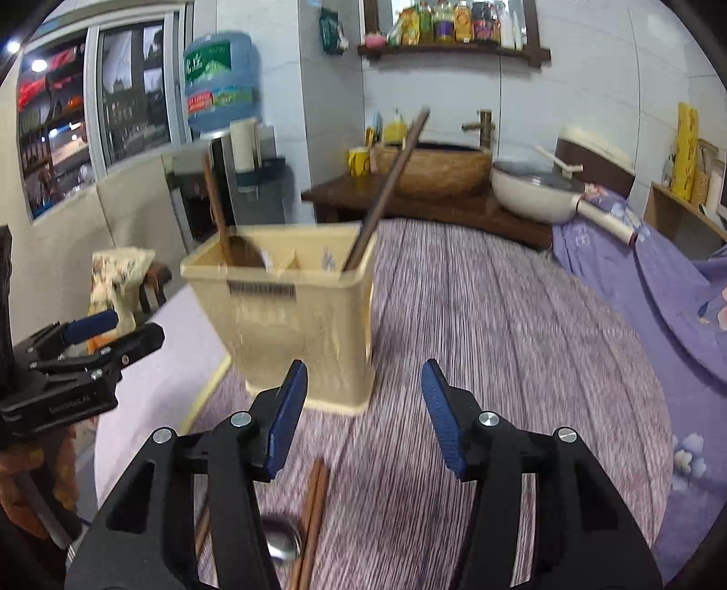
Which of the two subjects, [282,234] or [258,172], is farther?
[258,172]

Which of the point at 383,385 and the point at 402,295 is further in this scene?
the point at 402,295

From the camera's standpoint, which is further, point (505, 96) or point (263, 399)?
point (505, 96)

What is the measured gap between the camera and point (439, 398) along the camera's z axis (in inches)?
3.66

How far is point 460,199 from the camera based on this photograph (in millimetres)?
761

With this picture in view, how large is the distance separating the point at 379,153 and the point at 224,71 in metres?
0.617

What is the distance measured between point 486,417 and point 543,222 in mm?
721

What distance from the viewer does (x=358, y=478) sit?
19.5 centimetres

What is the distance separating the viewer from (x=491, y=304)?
36.8 cm

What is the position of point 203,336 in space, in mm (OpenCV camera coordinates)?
(-223, 61, 343)

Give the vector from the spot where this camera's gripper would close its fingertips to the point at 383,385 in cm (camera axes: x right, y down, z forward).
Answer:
(2.0, 5.8, 14.6)

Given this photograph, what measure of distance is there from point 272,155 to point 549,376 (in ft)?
3.492

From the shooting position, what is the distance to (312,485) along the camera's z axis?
0.187m

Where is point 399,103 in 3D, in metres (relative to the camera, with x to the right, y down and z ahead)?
(0.152, -0.797, 0.978)

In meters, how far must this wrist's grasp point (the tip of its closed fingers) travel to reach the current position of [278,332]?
0.090

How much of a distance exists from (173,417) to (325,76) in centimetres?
109.4

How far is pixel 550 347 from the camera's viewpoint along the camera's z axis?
291 millimetres

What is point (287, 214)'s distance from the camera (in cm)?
108.4

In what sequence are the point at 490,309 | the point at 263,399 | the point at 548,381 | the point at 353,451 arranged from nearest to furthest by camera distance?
1. the point at 263,399
2. the point at 353,451
3. the point at 548,381
4. the point at 490,309

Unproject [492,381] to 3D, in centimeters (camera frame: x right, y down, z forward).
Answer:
(13.7, 9.5, 26.4)

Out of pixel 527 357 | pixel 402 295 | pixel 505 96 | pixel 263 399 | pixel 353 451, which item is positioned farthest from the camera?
pixel 505 96

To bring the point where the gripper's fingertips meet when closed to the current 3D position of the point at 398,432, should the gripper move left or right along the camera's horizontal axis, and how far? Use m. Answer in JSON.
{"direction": "right", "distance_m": 0.031}

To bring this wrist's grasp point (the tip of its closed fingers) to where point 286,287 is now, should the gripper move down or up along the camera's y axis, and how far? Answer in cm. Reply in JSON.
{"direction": "up", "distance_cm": 4.0}

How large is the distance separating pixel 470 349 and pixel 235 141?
0.852 metres

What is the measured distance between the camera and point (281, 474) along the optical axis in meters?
0.197

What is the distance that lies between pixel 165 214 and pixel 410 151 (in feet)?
3.688

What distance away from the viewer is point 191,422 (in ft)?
0.764
